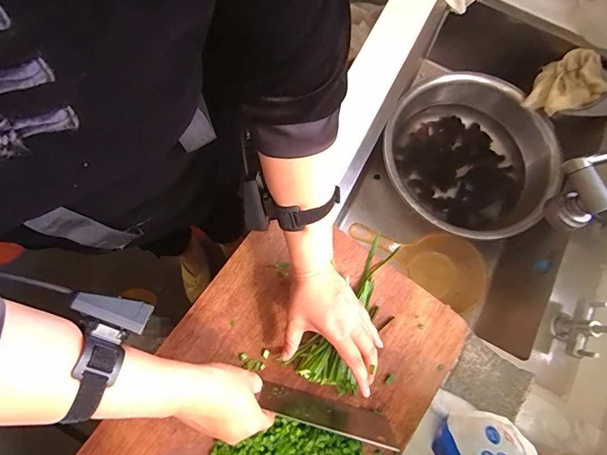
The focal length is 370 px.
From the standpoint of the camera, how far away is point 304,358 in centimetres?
52.8

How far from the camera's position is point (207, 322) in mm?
543

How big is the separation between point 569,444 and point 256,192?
1.867 feet

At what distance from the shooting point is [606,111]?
691 millimetres

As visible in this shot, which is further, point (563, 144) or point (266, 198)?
point (563, 144)

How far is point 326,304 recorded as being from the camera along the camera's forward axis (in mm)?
469

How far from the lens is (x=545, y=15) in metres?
0.713

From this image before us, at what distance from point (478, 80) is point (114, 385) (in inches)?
31.73

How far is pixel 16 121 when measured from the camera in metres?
0.183

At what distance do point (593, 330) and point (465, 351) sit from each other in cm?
16.9

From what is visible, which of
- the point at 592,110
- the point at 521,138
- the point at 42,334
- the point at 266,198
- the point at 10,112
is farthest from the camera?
the point at 521,138

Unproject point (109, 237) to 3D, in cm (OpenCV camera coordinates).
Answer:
(-21.2, 1.1, 40.7)

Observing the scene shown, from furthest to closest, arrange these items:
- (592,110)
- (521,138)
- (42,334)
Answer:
1. (521,138)
2. (592,110)
3. (42,334)

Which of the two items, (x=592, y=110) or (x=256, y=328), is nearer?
(x=256, y=328)

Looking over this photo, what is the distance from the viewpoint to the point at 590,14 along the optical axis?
2.216 feet

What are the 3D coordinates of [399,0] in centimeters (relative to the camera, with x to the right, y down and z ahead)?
(19.7, -46.2, 75.4)

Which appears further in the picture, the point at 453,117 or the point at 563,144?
the point at 453,117

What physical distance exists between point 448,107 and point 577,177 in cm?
44.7

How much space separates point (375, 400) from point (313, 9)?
1.577ft

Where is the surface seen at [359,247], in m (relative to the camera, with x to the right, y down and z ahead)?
(0.085, 0.030, 0.575)

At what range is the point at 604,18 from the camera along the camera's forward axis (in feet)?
2.159

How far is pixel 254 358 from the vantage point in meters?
0.531

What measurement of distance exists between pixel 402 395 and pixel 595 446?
0.941 feet
